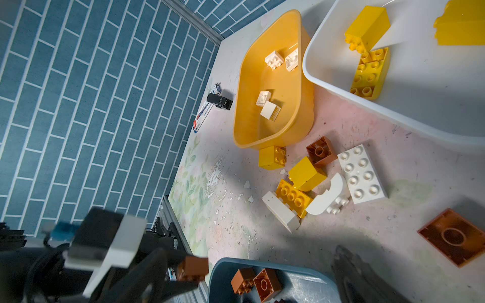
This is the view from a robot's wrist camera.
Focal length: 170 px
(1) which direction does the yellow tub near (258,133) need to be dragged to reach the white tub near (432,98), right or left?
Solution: Right
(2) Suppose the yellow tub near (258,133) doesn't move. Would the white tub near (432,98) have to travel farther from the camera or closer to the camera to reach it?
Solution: Farther
